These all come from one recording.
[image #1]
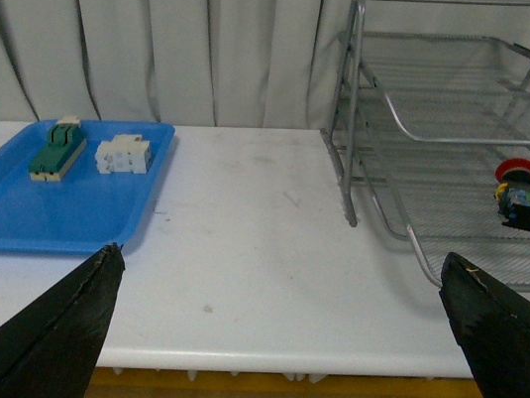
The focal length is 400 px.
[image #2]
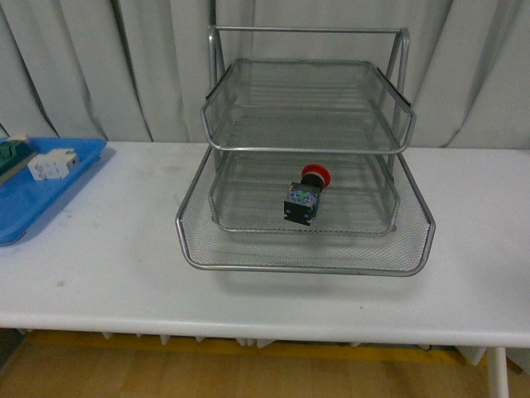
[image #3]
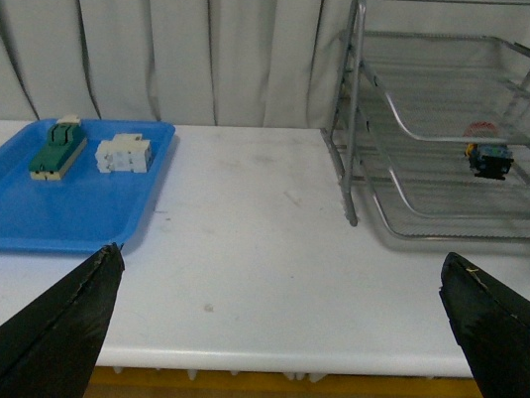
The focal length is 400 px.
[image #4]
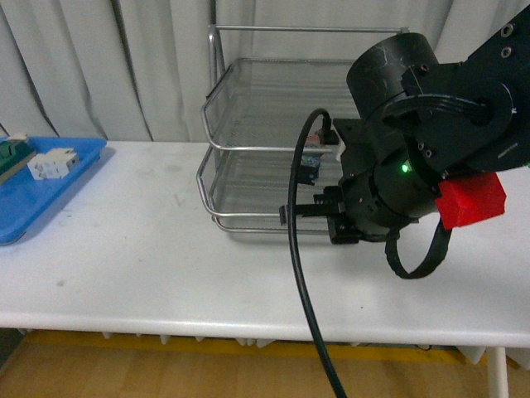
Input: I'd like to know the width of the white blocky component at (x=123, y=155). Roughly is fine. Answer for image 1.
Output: approx. 8 centimeters
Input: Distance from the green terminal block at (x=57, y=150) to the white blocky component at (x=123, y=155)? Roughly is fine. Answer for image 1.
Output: approx. 11 centimeters
